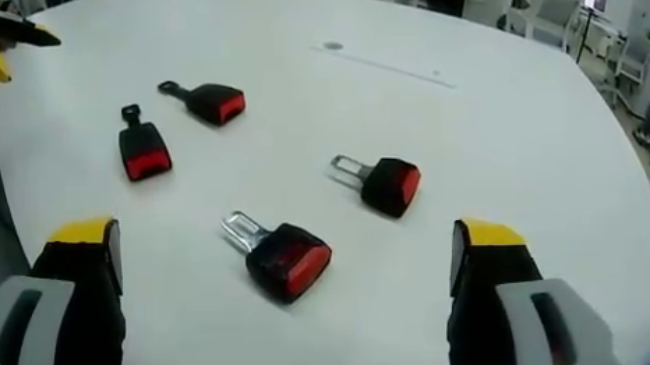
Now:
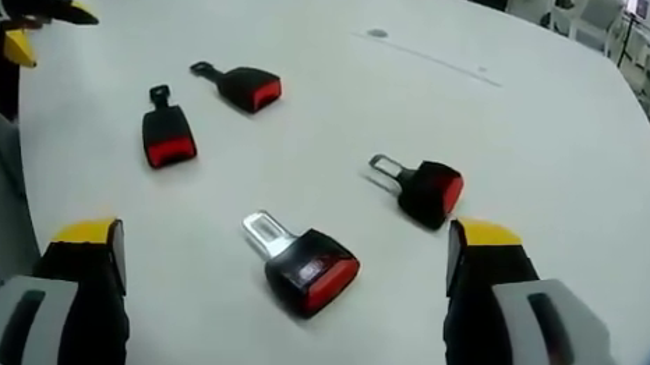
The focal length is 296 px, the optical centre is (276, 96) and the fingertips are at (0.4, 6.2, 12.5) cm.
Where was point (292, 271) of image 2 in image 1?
[271, 261]
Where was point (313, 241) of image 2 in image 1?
[286, 234]
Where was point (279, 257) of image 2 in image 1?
[257, 250]
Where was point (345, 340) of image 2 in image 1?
[325, 320]
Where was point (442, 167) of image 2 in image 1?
[399, 162]
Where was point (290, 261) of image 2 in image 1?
[268, 252]
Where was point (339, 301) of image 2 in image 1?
[316, 285]
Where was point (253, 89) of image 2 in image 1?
[218, 104]
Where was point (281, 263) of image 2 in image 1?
[259, 256]
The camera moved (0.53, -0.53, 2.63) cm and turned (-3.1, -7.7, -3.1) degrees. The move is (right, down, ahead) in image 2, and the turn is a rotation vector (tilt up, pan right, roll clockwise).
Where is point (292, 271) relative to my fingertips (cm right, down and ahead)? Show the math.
Same point in image 1: (271, 261)
Lens distortion: too large to triangulate
Depth ~ 15.8 cm
Right of the camera ~ 1.0 cm
Down from the camera ~ 10.7 cm
Offset = (right, down, depth) - fingertips = (1.0, 10.7, 15.8) - (0.4, 6.2, 12.5) = (0.6, 4.5, 3.3) cm
Would the fingertips close on that exact spot? no
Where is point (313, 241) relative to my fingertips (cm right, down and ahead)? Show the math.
Same point in image 1: (286, 234)
Lens distortion: too large to triangulate
Depth ~ 17.3 cm
Right of the camera ~ 2.4 cm
Down from the camera ~ 9.4 cm
Offset = (right, down, depth) - fingertips = (2.4, 9.4, 17.3) - (0.4, 6.2, 12.5) = (2.0, 3.2, 4.8) cm
Would the fingertips close on that exact spot? no
